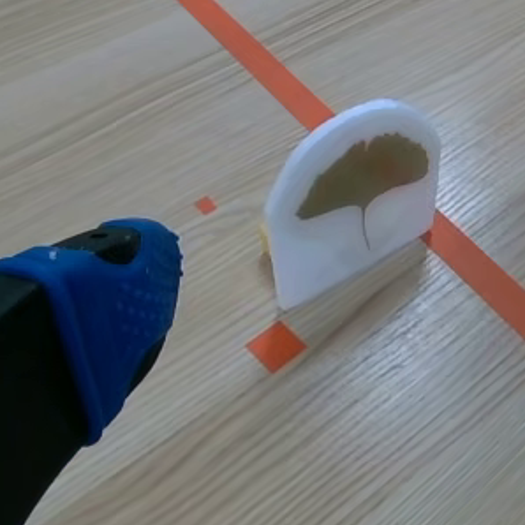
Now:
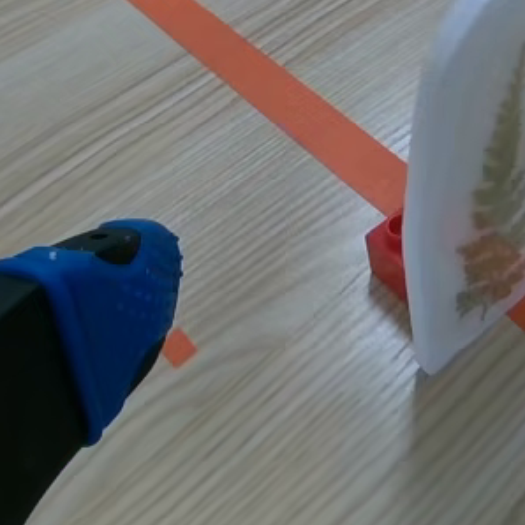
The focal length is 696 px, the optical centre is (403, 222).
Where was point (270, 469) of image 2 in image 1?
[250, 266]
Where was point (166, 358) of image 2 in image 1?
[199, 210]
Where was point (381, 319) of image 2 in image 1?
hidden
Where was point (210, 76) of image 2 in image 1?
[236, 64]
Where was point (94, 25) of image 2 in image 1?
[166, 25]
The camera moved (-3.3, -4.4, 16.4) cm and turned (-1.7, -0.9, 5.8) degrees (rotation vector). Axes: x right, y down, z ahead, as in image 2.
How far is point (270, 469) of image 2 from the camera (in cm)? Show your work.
Match in image 1: (250, 266)
Lens distortion: small
Without the rotation = (250, 266) rotated by (1.7, 0.9, -5.8) degrees = (266, 260)
Shift in y = 260 - 469 = -209 px
Pixels from centre = 260 - 222 = 38 px
Depth = (focal length · move down - pixels from centre · move ahead) / shift = (696 · (-4.4) - 38 · 16.4) / (-209) = (-3062.4 - 623.2) / (-209) = -3685.6 / (-209) = 17.6 cm
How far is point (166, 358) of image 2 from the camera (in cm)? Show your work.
Match in image 1: (199, 210)
Lens distortion: small
Without the rotation = (199, 210) rotated by (1.7, 0.9, -5.8) degrees = (209, 210)
Shift in y = 210 - 358 = -148 px
Pixels from centre = 210 - 222 = -12 px
Depth = (focal length · move down - pixels from centre · move ahead) / shift = (696 · (-4.4) - (-12) · 16.4) / (-148) = (-3062.4 - (-196.8)) / (-148) = -2865.6 / (-148) = 19.4 cm
